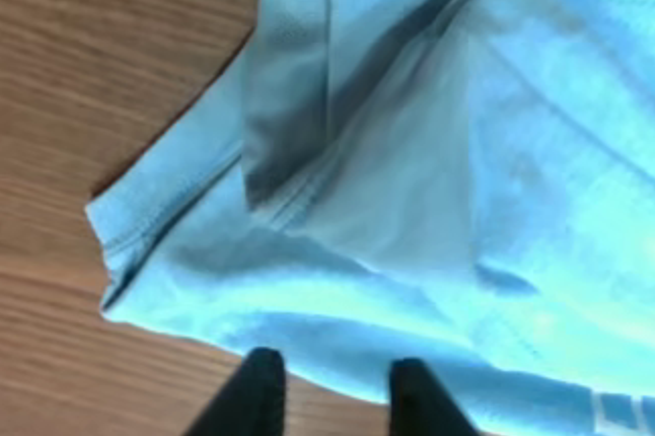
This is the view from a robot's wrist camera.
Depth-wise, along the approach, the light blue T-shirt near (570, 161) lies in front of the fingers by 7.8 cm.
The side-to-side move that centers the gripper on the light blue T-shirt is 5.9 cm to the right.
